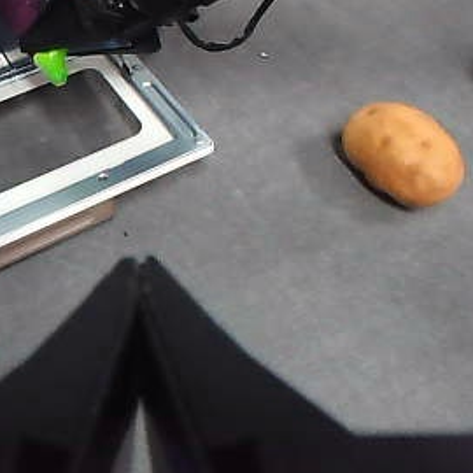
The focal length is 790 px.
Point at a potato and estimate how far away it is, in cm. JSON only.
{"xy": [395, 144], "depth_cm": 55.8}
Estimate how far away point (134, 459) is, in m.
0.463
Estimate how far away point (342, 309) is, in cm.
52.8
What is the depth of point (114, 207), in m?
0.591
